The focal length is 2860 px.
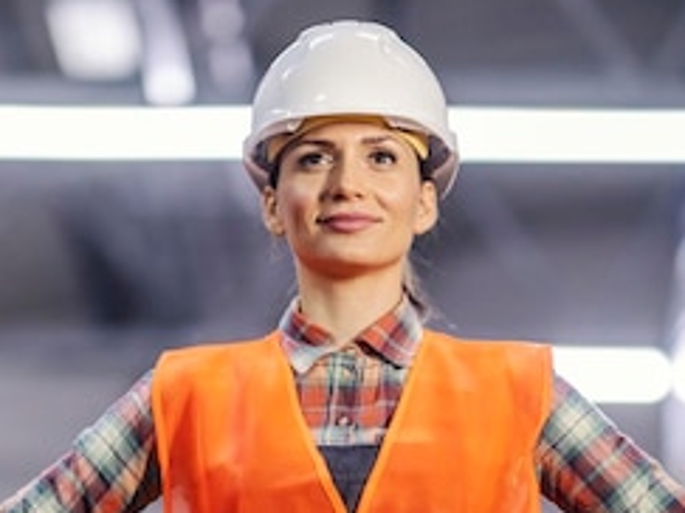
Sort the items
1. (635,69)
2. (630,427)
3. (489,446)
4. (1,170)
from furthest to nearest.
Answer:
(630,427) → (1,170) → (635,69) → (489,446)

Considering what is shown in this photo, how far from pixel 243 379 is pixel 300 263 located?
0.18 meters

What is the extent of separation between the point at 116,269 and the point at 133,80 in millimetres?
4884

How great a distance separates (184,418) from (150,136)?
1131 centimetres

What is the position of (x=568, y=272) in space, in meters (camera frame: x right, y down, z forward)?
(1.53, 0.11, 19.44)

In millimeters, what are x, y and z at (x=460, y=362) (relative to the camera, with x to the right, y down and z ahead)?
(132, 118, 3193)

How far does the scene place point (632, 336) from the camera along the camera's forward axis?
19811mm

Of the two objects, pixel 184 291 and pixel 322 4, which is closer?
pixel 322 4

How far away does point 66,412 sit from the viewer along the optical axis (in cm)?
2251

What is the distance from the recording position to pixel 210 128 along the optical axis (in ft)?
47.3

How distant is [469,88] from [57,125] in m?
2.13

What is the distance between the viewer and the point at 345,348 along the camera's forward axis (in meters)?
3.27

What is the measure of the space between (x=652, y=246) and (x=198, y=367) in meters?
16.0

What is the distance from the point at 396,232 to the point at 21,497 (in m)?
0.52

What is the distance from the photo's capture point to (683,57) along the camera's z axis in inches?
656

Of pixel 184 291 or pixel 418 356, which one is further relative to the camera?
pixel 184 291

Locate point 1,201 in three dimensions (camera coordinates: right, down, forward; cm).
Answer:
(-214, -34, 1798)

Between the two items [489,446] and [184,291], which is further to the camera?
[184,291]

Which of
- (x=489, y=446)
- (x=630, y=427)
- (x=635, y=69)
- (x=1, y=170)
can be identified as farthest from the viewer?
(x=630, y=427)

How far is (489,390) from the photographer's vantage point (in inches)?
125

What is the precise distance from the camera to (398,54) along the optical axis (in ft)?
10.9

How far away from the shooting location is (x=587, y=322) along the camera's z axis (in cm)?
2002

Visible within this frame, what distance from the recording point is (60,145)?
14625 millimetres
